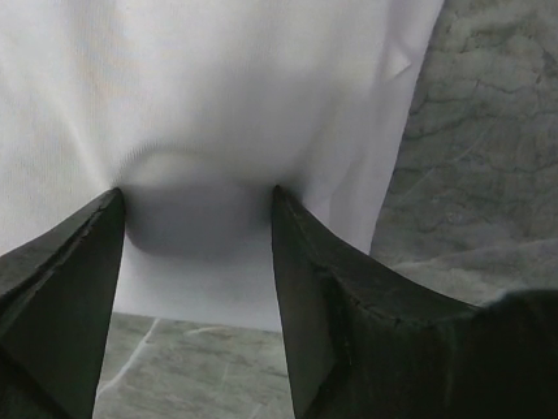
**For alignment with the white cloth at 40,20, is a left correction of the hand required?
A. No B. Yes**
B. Yes

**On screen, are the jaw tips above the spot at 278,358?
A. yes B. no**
A. yes

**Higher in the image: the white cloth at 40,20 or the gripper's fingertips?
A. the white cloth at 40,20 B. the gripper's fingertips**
A. the white cloth at 40,20

